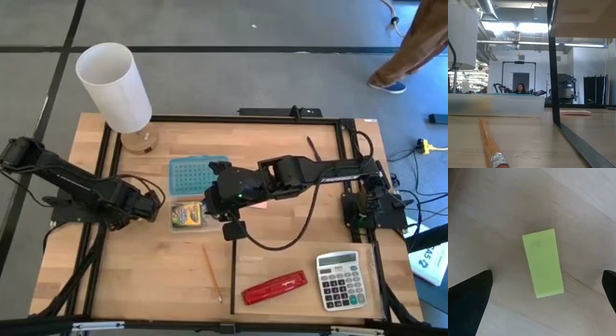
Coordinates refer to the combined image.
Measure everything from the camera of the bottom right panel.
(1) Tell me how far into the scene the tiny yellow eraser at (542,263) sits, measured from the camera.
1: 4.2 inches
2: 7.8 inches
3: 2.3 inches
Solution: 1: 4.2 inches
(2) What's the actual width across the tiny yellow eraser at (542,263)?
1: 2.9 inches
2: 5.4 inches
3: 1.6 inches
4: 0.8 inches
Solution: 4: 0.8 inches
